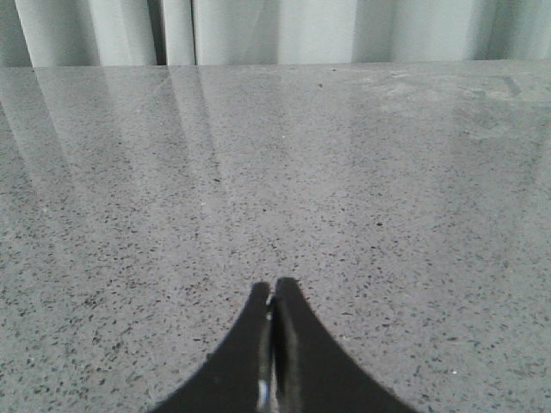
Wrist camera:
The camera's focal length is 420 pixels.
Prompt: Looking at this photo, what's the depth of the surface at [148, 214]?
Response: Depth: 0.289 m.

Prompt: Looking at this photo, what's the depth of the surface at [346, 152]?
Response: Depth: 0.365 m.

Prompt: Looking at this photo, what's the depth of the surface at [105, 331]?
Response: Depth: 0.201 m.

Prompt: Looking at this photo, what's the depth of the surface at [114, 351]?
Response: Depth: 0.191 m.

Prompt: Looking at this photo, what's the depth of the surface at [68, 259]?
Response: Depth: 0.250 m.

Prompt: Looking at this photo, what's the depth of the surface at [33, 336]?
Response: Depth: 0.200 m.

